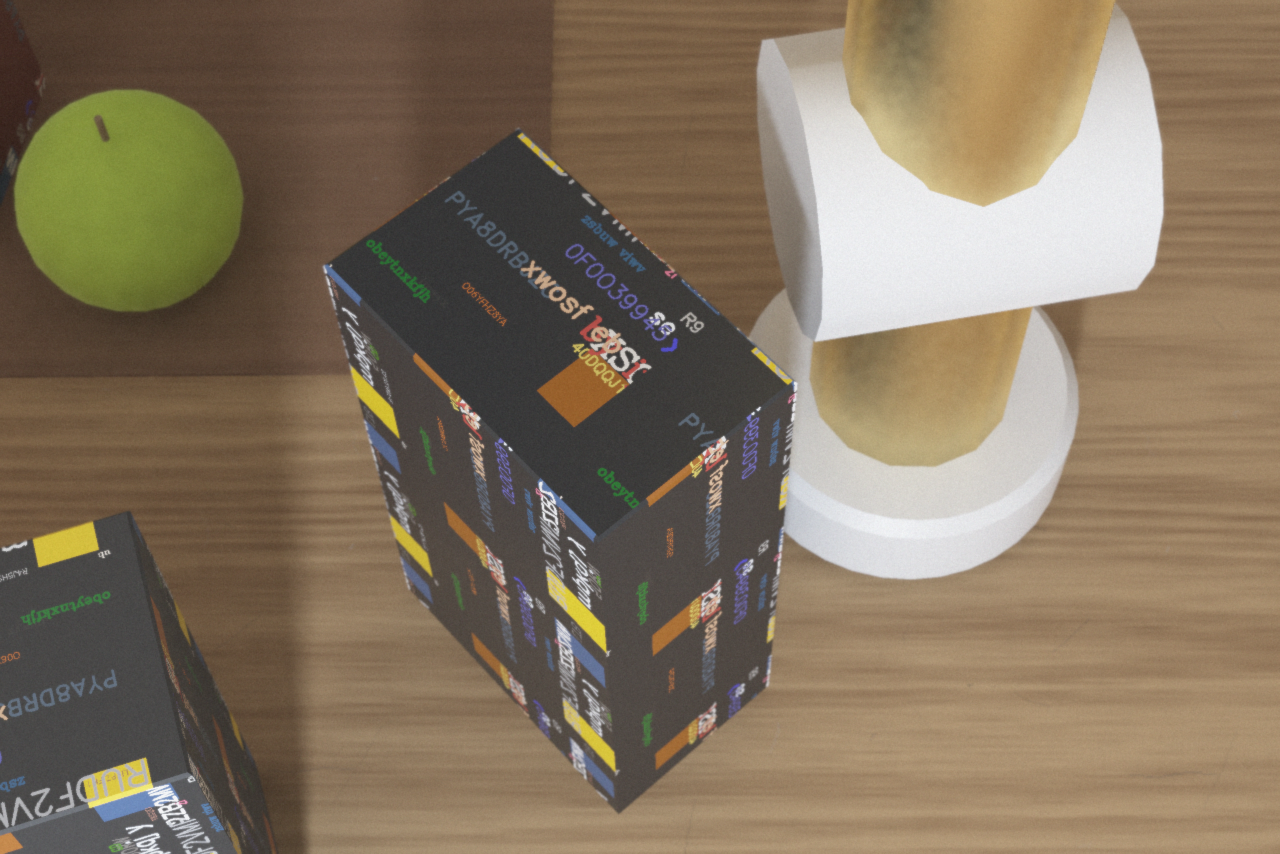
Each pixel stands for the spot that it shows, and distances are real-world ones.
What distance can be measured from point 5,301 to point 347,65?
14.4cm

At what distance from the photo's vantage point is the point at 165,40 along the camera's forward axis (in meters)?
0.744

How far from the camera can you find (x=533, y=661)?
56.6cm

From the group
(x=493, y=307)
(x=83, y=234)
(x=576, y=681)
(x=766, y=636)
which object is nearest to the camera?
(x=493, y=307)

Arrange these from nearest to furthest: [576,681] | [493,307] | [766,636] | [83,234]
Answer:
[493,307]
[576,681]
[766,636]
[83,234]

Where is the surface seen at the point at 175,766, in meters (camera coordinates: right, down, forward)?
(-0.097, 0.071, 0.439)

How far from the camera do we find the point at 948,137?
48.0 cm

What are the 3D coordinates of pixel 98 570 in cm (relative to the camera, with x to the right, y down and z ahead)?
(-11.9, 3.2, 46.2)

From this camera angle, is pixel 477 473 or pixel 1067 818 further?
pixel 1067 818

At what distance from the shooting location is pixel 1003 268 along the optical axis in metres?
0.513

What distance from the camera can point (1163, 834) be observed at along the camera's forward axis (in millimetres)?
596

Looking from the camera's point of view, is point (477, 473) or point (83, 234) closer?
point (477, 473)

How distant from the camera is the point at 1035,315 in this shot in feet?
2.104

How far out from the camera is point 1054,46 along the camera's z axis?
0.455 m

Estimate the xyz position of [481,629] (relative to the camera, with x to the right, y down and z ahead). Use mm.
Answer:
(-45, 57, 592)

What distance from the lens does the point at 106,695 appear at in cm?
44.7

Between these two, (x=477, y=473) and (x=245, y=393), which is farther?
(x=245, y=393)

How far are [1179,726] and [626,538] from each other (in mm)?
231

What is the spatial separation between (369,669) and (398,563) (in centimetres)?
3.6

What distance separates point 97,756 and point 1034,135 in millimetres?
249

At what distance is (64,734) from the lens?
17.45 inches

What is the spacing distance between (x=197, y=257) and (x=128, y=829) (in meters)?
0.246

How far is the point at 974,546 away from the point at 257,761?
0.219m
